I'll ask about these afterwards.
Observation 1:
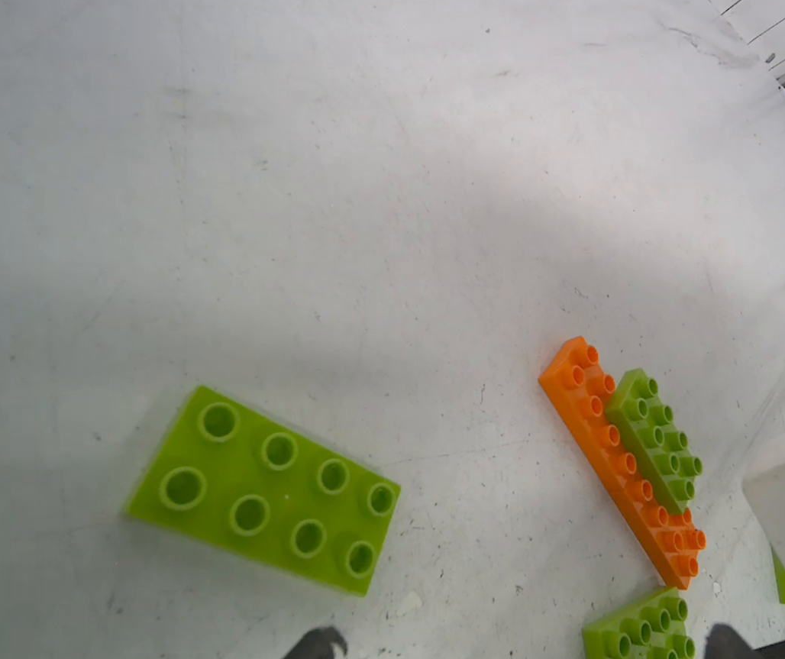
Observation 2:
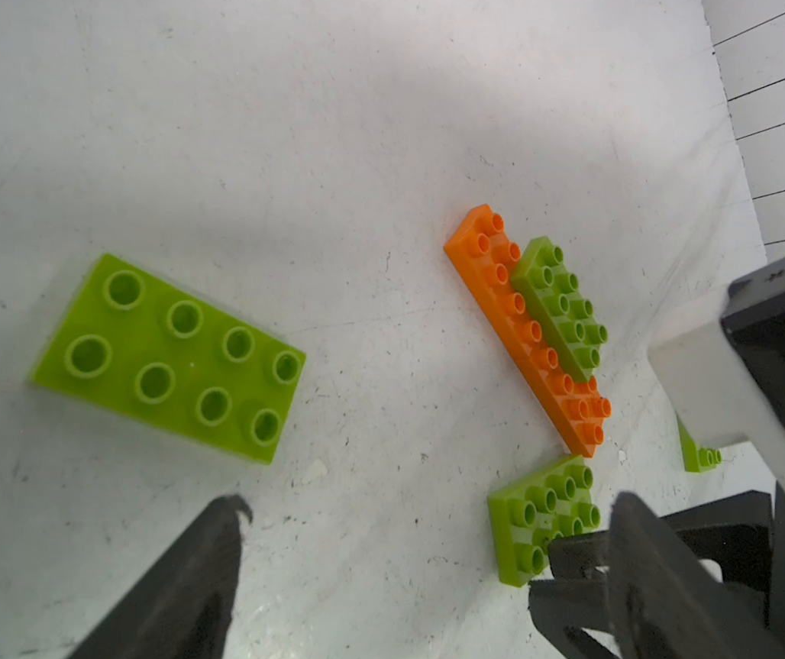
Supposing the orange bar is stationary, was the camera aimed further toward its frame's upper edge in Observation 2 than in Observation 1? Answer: no
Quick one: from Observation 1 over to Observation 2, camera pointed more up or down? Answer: down
